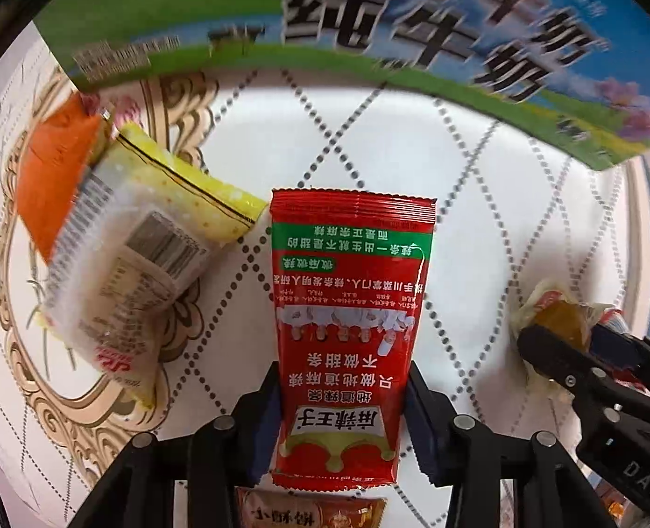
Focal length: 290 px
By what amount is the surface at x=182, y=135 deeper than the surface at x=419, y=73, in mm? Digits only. 20
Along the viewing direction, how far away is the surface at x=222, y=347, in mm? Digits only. 114
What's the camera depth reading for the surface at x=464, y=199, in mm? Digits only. 118
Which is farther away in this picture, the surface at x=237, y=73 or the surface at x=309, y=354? surface at x=237, y=73
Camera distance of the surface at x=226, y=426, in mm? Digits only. 69
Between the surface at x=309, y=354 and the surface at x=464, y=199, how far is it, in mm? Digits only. 96
